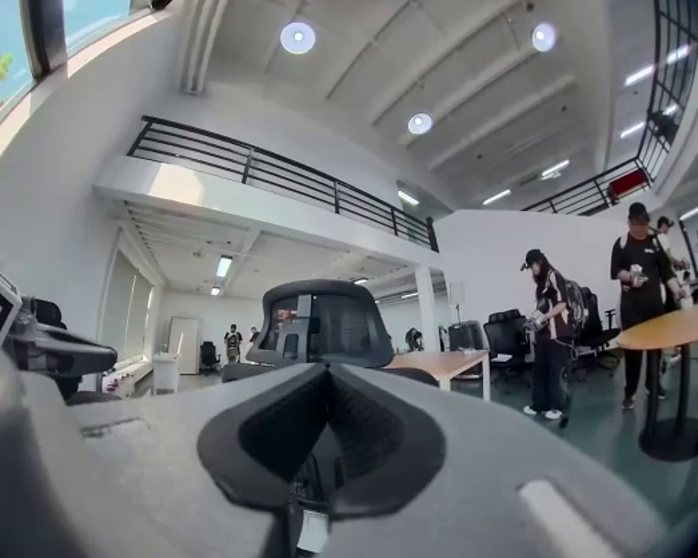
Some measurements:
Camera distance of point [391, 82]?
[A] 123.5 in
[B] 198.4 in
[A]
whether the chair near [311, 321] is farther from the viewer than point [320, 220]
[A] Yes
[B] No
[B]
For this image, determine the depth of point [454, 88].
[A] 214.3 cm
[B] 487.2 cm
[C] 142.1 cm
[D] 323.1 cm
[D]
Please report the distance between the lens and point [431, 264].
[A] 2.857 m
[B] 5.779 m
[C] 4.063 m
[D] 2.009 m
[C]
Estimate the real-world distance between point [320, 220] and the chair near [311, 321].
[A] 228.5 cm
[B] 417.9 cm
[A]
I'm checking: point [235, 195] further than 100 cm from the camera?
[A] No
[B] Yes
[B]
